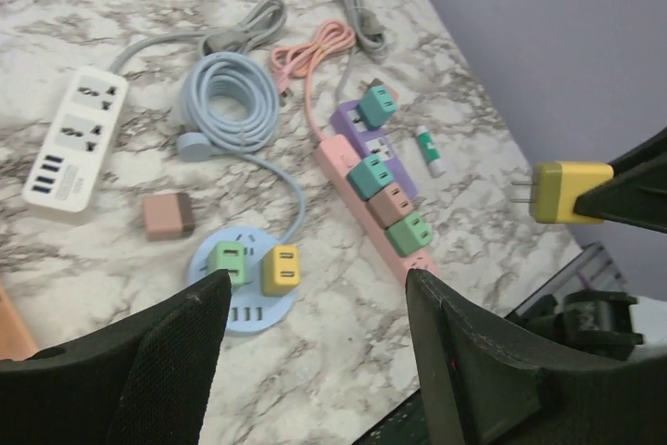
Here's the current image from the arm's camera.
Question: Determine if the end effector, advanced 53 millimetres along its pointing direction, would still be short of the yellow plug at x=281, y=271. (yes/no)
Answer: Yes

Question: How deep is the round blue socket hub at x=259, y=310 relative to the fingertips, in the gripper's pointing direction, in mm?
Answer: 109

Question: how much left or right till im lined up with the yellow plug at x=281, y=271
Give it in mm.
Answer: left by 44

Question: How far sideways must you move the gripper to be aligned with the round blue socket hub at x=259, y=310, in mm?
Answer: left by 68

